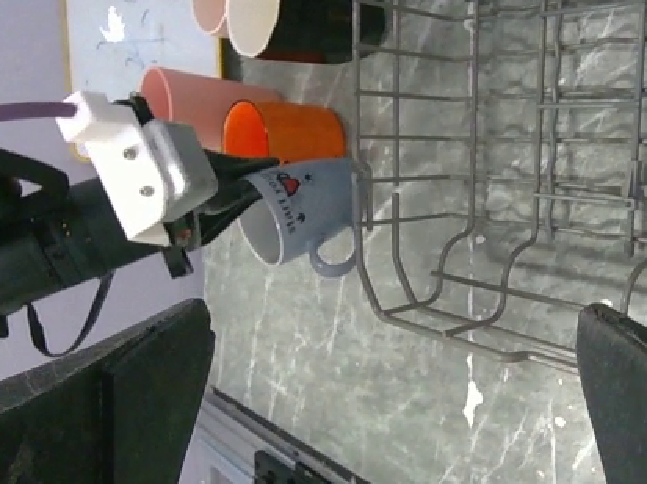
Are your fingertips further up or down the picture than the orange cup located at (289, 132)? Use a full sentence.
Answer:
In the picture, the fingertips appear further down.
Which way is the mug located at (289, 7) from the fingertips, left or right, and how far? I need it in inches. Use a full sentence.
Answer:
Laterally, the mug located at (289, 7) lies away from the gripper tips by 3.6 in to the left.
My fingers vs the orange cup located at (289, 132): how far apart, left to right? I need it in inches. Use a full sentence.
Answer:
The horizontal offset in the image from the tool tip to the orange cup located at (289, 132) is 4.3 in to the left.
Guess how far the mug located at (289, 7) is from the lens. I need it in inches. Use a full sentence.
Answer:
Along the camera's viewing axis, the mug located at (289, 7) is 17.5 in out.
